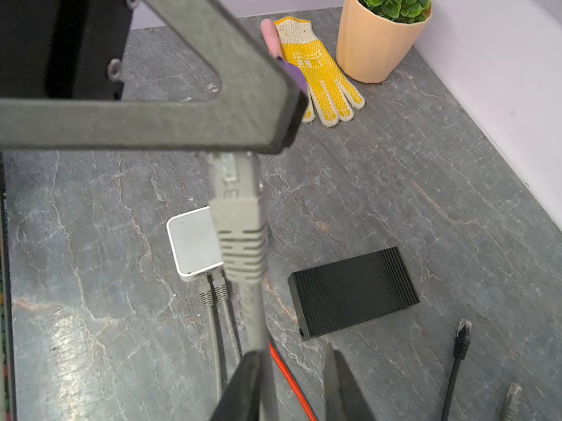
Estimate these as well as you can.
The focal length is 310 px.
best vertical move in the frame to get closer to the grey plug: up
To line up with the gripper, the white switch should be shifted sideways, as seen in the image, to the right.
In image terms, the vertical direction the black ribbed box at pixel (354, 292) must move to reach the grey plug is up.
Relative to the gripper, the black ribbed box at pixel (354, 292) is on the right.
